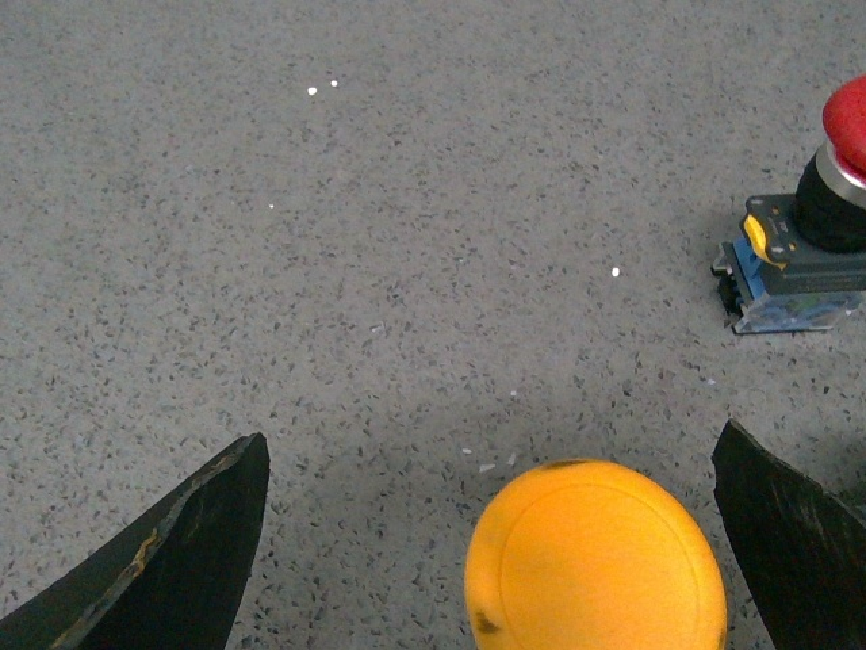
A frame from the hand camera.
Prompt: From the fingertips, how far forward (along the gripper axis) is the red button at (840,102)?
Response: Approx. 2.6 inches.

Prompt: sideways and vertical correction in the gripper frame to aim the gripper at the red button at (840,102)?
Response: Right by 3.6 inches and up by 2.1 inches.

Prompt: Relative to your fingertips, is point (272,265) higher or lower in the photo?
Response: Higher.

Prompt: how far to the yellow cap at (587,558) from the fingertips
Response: Approx. 1.2 inches.

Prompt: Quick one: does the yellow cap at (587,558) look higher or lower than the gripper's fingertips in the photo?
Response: Lower.

